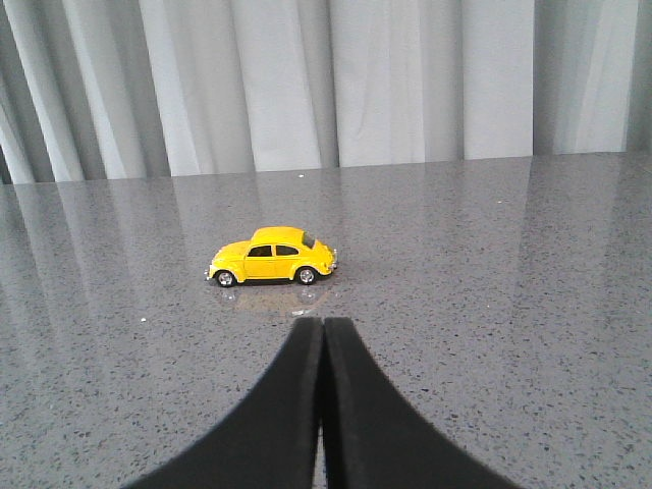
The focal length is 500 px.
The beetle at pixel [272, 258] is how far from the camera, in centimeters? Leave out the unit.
41.1

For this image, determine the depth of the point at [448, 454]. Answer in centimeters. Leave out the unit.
6.5

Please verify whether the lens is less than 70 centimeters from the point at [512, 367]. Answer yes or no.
yes

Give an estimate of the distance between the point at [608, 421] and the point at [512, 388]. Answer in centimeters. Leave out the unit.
4.8

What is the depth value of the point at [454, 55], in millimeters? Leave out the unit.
712

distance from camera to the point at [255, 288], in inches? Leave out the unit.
16.4

